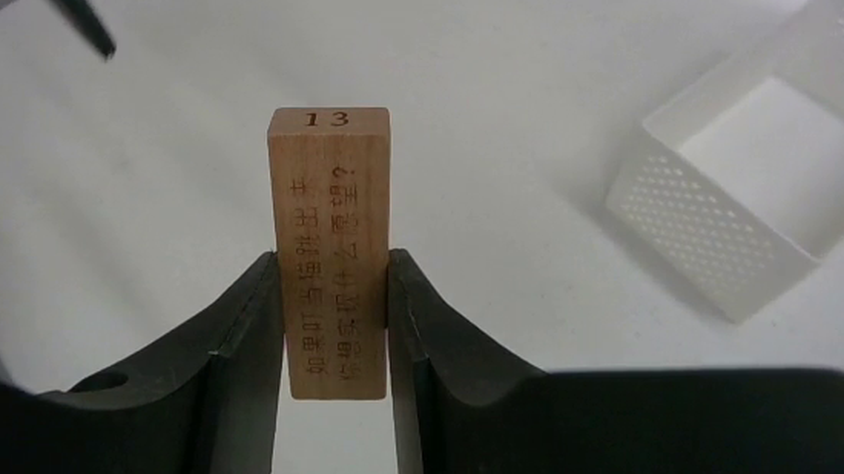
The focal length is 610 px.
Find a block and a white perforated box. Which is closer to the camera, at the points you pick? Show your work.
Block: pixel (330, 152), depth ≈ 12.2 cm
White perforated box: pixel (732, 175), depth ≈ 44.5 cm
Compare the depths: 12.2 < 44.5
Closer to the camera: block
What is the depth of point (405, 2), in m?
0.58
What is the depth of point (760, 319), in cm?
39.1
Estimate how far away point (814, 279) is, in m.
0.40
